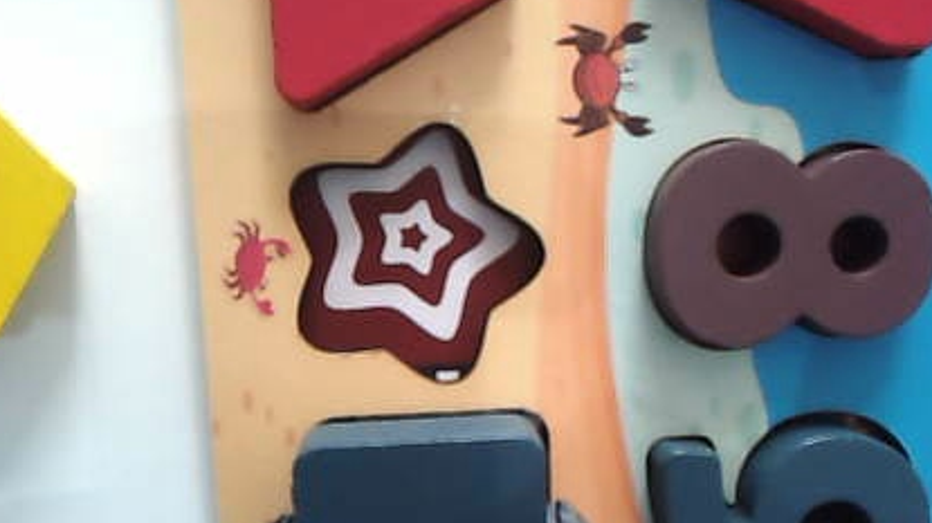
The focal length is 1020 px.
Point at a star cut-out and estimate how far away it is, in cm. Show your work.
Pixel: (418, 304)
Edges: (412, 134), (426, 374)
Span in the image = √((426 - 412)² + (374 - 134)²) = 240 px
Physical span ≈ 3.4 cm
Distance from the camera = focal length × physical span / span in the image = 1020 × 3.4 / 240 = 14.4 cm
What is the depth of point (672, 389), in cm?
14.7
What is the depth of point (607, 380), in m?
0.15
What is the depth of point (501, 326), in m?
0.14
